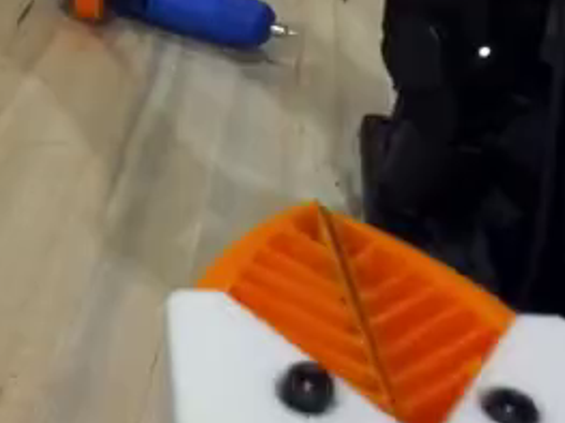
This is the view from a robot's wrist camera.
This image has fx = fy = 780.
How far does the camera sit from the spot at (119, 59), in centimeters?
59.6
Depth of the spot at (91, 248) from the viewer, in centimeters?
41.6
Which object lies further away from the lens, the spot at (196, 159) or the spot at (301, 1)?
spot at (301, 1)
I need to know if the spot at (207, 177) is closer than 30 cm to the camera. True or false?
False
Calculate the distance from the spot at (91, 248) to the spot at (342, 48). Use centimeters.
36.8
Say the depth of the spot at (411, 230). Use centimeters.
48.9
